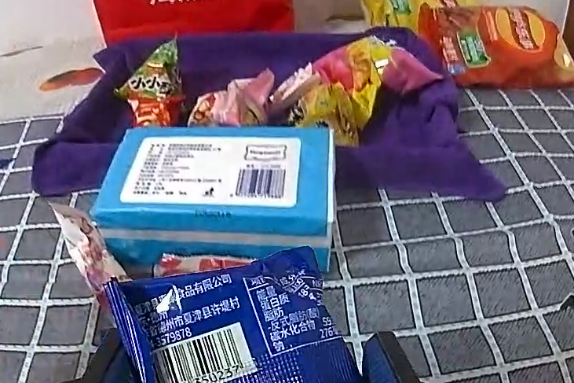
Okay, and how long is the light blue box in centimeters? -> 15.4 centimetres
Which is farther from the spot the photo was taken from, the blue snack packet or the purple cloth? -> The purple cloth
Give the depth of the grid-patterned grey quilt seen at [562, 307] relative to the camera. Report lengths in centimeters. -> 27.6 centimetres
